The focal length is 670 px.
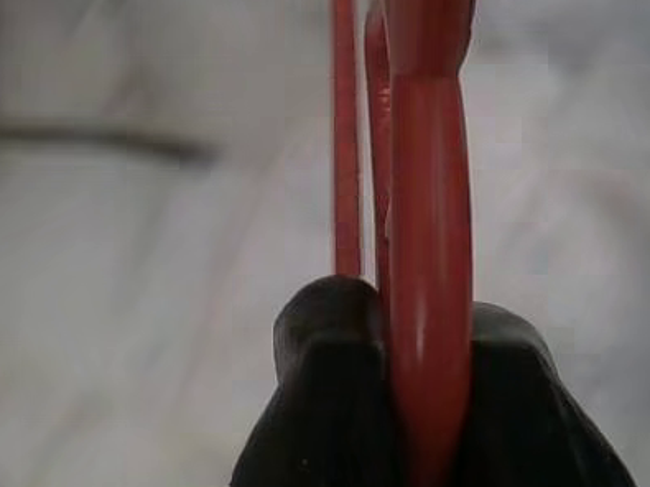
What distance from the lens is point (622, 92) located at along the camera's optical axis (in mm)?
757

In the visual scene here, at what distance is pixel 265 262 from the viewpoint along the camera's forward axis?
0.725 meters

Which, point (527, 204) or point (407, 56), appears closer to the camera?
point (407, 56)

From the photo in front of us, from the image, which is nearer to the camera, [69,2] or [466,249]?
[466,249]

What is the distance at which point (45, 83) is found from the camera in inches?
32.32

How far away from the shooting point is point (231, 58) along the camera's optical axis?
0.797 metres

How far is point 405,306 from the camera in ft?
0.218

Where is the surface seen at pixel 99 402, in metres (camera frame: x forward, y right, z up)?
(0.717, -0.241, -0.171)

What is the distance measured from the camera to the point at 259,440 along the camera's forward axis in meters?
0.064

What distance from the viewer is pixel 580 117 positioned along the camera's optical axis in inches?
29.49

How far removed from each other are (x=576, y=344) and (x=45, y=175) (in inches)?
24.64

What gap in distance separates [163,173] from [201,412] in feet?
0.905

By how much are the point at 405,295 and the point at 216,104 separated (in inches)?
29.53

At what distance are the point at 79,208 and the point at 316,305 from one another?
2.481 feet

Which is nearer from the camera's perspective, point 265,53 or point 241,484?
point 241,484

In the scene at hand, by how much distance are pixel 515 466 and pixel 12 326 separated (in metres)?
0.802

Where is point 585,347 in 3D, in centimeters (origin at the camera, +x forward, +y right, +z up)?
(66.1, 26.0, -10.5)

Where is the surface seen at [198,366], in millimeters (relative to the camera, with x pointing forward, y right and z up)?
(701, -133, -129)

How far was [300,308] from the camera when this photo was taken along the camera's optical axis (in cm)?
8.5

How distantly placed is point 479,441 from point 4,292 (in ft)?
2.660

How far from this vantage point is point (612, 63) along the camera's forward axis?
2.509 feet
